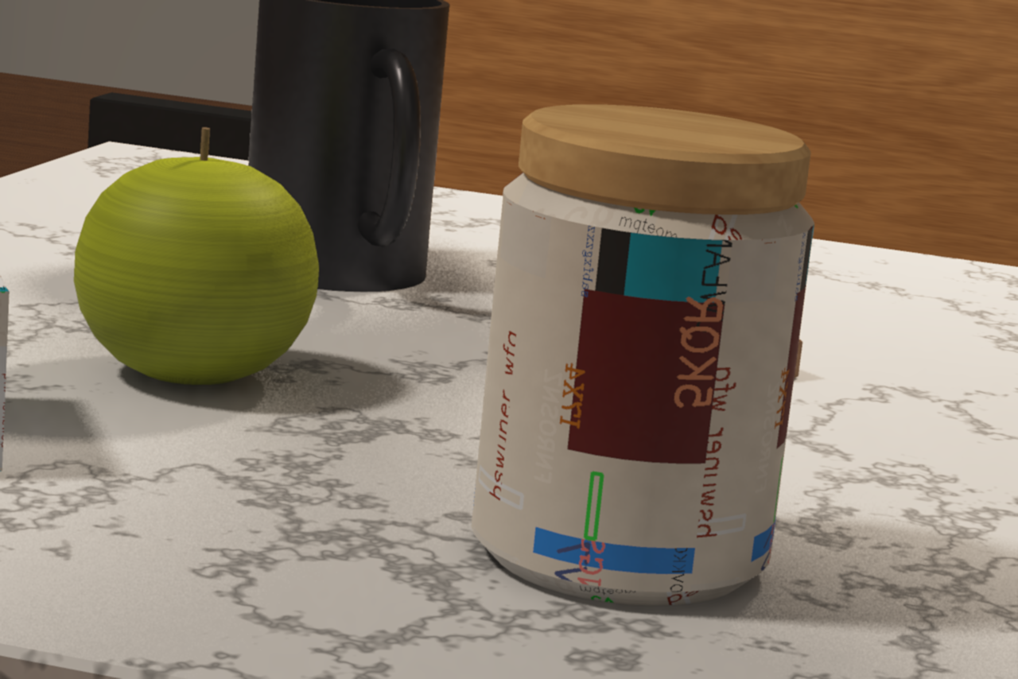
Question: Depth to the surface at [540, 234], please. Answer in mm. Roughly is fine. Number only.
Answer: 545

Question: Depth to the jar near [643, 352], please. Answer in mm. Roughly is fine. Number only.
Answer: 538

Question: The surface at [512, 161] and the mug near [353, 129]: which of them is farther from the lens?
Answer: surface at [512, 161]

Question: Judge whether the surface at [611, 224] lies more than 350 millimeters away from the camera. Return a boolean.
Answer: True

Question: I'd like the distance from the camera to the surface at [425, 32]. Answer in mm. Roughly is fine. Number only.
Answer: 848

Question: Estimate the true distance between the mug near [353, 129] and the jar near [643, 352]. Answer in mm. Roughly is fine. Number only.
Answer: 329

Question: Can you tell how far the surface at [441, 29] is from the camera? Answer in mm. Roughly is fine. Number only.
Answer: 859

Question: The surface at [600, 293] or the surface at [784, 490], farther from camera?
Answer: surface at [784, 490]

